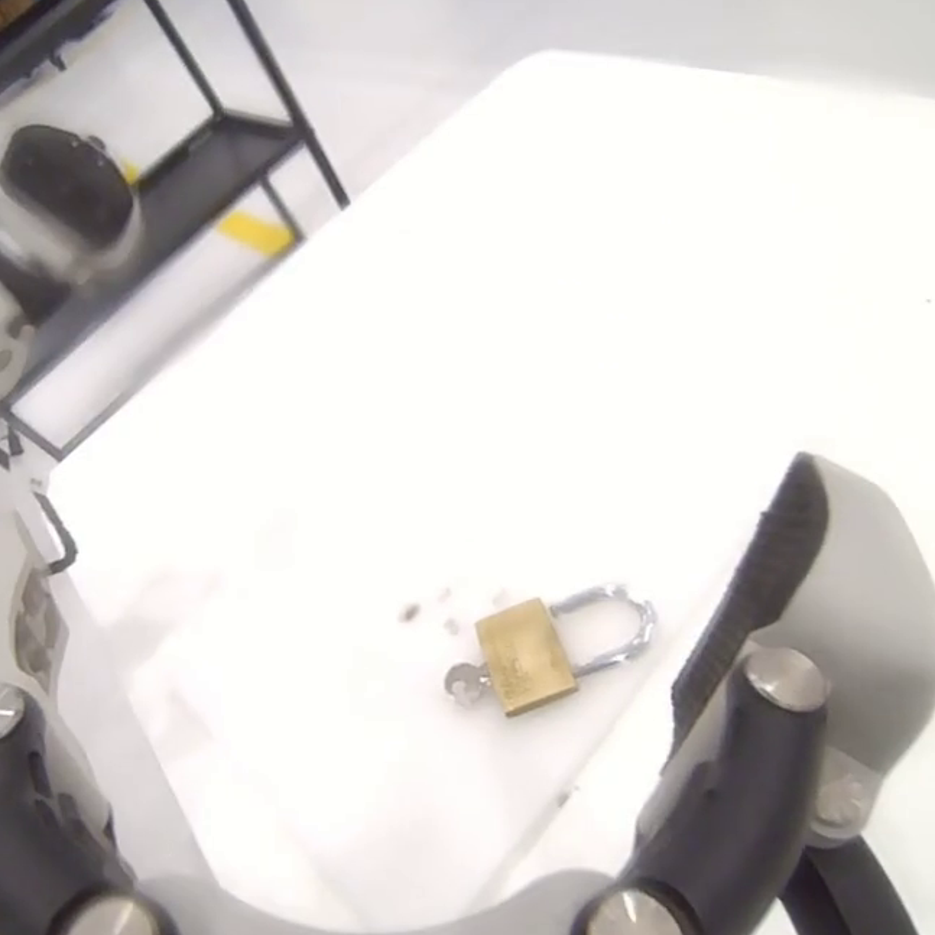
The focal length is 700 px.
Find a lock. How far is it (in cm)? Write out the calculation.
Position in the image: (529, 668)
Edge pixels: (447, 687), (653, 605)
Size in the image = √((653 - 447)² + (687 - 605)²) = 222 px
Physical size ≈ 10.0 cm
Distance from the camera = focal length · physical size / size in the image = 700 · 10.0 / 222 = 31.5 cm
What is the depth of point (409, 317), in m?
0.489
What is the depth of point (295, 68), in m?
2.574
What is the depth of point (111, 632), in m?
0.438
